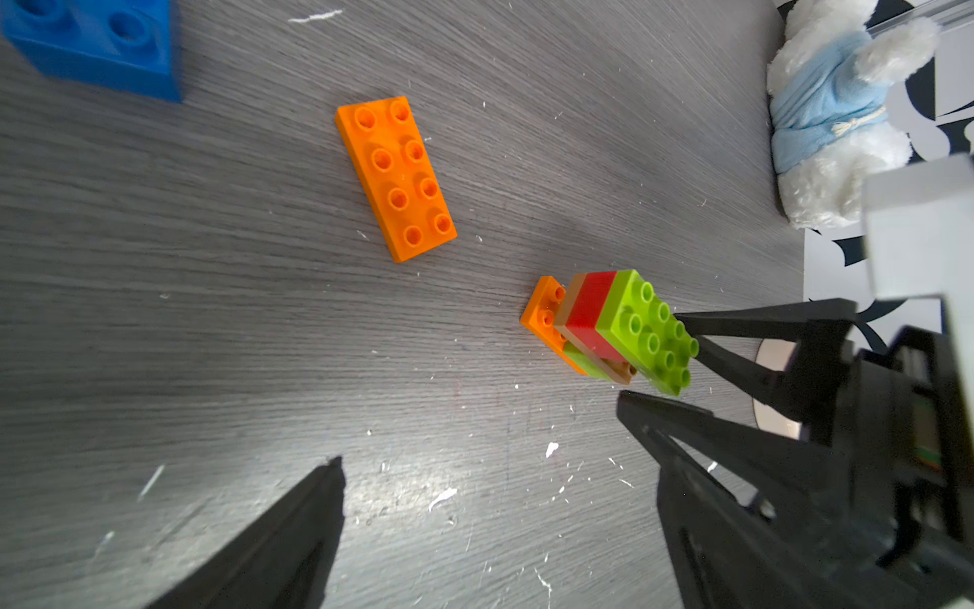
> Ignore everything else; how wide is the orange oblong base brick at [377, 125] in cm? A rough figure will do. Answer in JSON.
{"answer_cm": 3}
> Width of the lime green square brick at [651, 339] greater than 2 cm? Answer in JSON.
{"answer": true}
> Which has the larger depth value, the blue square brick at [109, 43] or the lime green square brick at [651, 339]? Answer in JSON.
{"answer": "lime green square brick"}
